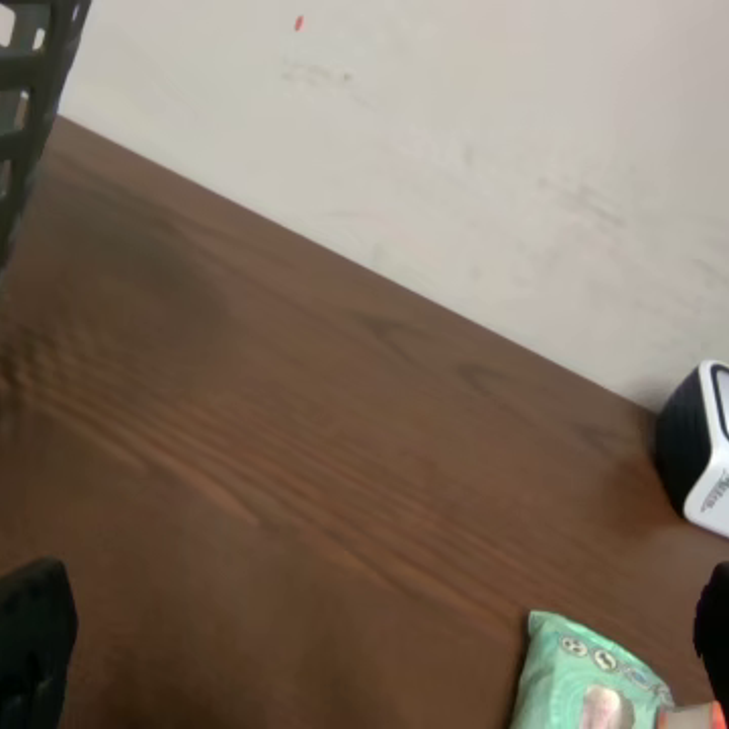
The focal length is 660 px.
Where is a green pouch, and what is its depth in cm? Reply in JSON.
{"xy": [590, 689], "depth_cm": 28.4}
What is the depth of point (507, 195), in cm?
56.5
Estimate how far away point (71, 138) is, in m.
0.567
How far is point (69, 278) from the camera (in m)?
0.408
